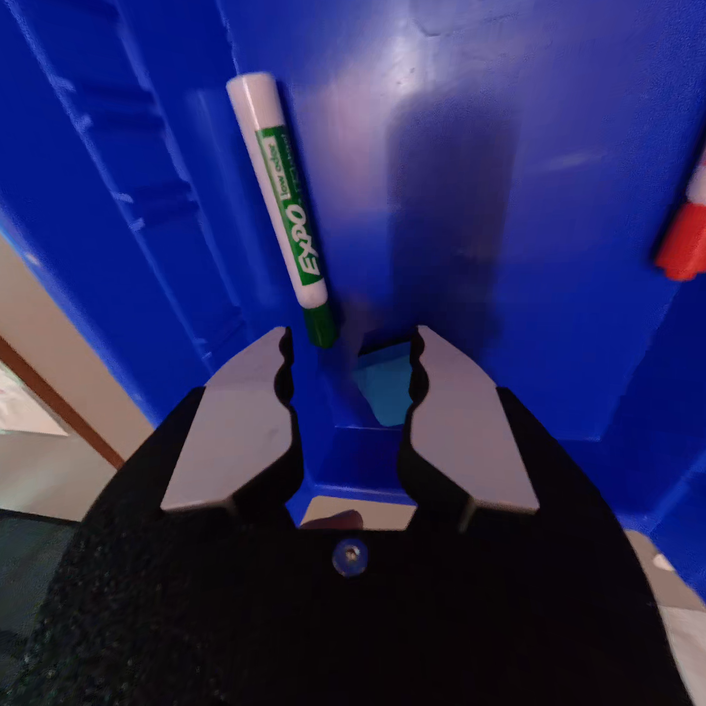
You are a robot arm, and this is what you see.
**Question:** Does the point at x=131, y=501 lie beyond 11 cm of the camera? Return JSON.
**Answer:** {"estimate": false}

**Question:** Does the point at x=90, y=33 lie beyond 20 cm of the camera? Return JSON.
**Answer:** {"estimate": false}

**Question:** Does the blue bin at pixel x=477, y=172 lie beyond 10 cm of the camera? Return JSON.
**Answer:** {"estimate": true}

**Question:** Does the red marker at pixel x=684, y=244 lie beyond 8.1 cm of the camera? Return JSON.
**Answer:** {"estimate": true}

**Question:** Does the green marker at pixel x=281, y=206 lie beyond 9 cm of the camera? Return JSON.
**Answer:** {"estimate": true}

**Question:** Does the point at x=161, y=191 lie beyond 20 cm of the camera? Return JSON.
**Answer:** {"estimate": false}

